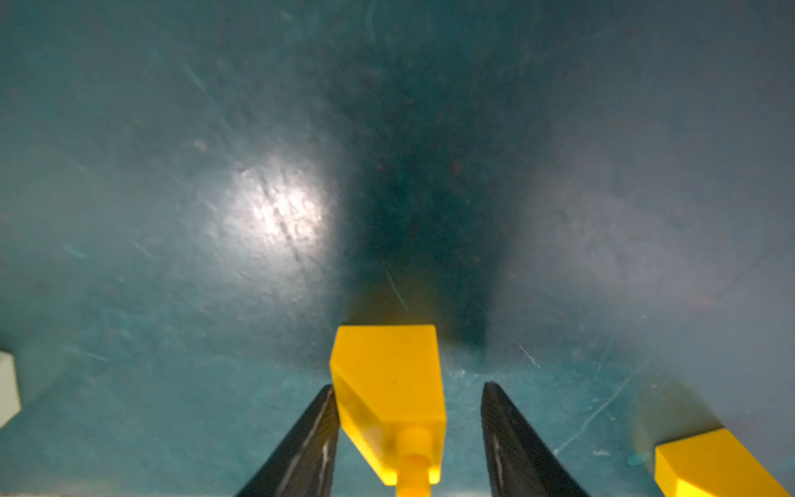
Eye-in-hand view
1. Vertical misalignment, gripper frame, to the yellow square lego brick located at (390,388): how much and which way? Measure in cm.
up 2.2 cm
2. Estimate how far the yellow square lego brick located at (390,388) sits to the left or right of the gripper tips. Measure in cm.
left 0.4 cm
